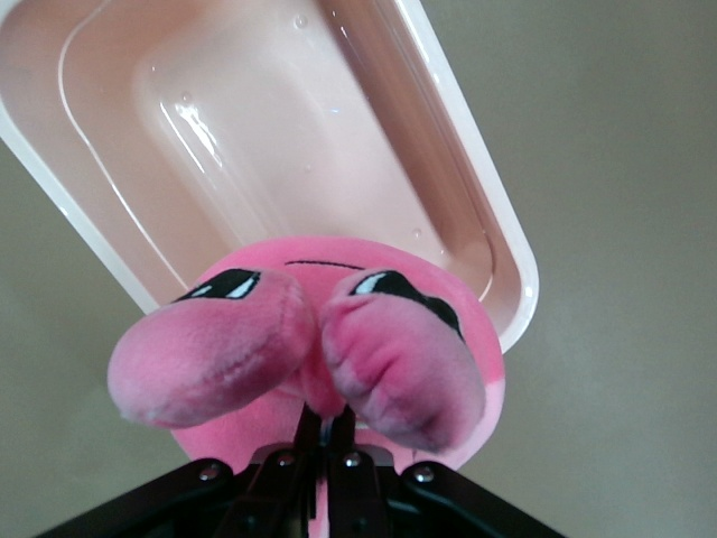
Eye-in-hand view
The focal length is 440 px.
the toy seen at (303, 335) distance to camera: 14 cm
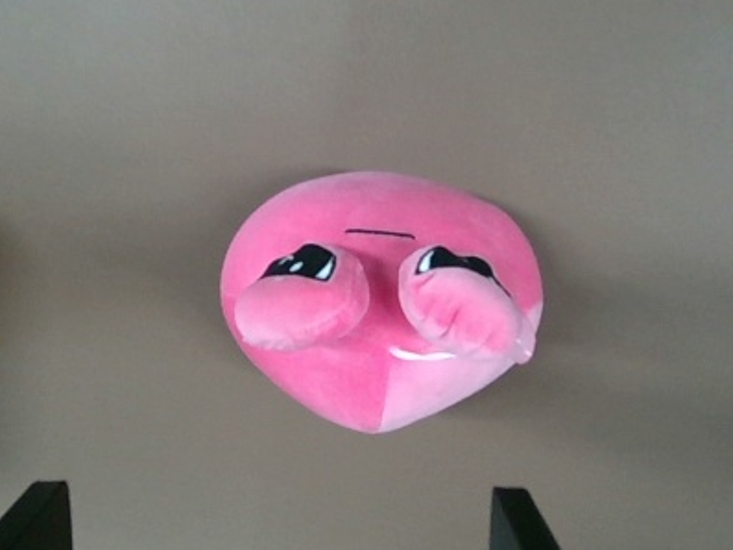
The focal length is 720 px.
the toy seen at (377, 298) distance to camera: 33 cm
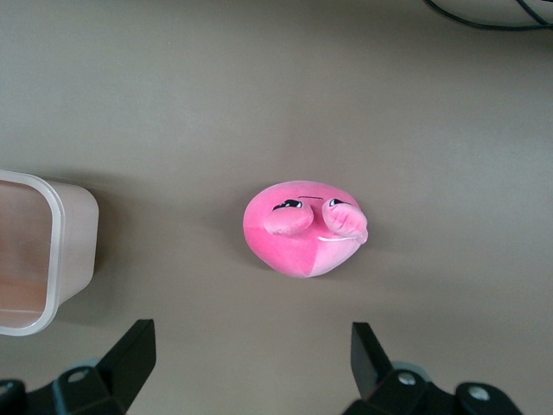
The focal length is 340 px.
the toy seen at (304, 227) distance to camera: 40 cm
